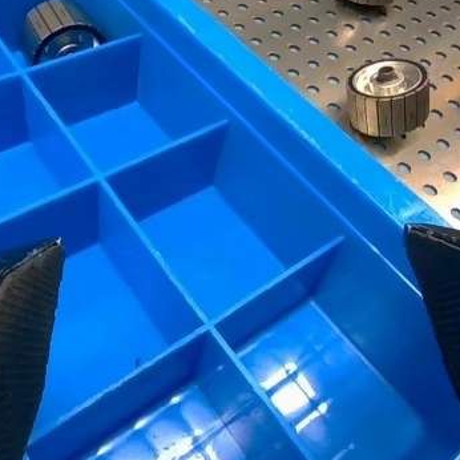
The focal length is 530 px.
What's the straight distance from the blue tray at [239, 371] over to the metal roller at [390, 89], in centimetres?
17.2 cm
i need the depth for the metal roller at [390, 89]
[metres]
0.252 m
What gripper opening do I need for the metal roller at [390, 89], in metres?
0.038 m
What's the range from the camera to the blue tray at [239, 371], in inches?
5.2 in
